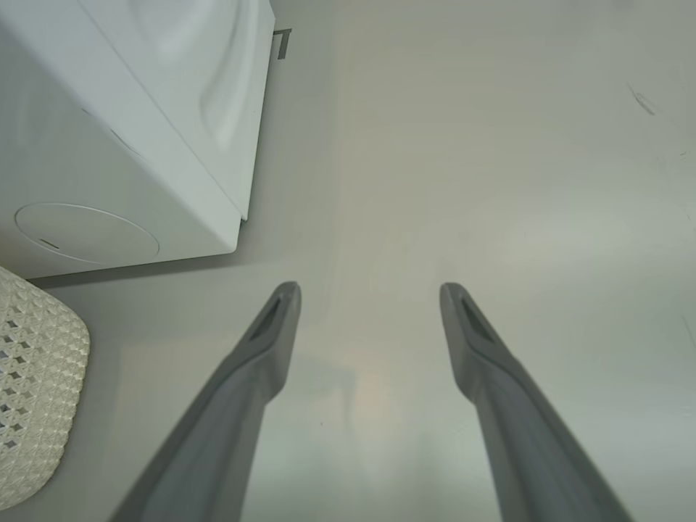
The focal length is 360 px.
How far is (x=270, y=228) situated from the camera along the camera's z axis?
0.442m

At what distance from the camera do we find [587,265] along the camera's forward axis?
1.105 feet

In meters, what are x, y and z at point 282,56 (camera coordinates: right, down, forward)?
(-0.117, -0.360, 0.646)

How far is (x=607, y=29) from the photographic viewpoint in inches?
20.08

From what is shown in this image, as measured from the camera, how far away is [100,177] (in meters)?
0.271

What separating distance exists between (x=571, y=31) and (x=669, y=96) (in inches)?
6.99

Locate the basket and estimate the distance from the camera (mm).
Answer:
[15, 362], 284 mm

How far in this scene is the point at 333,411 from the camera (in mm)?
315

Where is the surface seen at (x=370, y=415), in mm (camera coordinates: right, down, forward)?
(19, 138, 307)

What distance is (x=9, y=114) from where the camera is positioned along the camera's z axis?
0.219 meters

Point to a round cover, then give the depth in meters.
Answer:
(87, 231), 0.331 meters

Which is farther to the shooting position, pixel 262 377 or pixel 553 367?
pixel 553 367

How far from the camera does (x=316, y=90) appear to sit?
1.866 feet

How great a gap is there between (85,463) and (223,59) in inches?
17.79

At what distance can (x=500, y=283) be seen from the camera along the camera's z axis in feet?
1.135

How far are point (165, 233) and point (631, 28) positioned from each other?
0.674 m

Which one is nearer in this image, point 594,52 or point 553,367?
point 553,367

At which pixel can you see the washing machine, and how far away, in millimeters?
(108, 144), 245 millimeters

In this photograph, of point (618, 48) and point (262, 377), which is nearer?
point (262, 377)

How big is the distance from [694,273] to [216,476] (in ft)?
1.402
